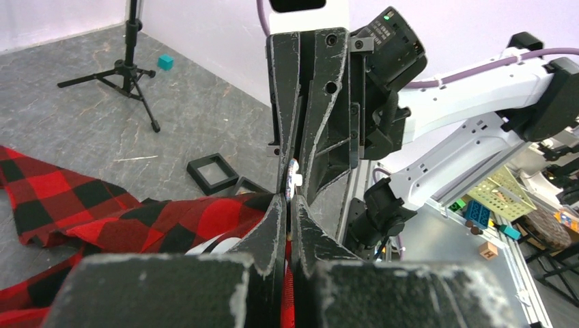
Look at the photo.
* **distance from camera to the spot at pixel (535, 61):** 13.8 in.
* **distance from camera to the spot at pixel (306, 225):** 4.0 in.
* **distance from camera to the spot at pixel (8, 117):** 17.9 in.
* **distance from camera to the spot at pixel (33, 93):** 19.8 in.
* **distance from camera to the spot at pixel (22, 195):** 14.9 in.
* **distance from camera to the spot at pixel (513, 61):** 14.0 in.
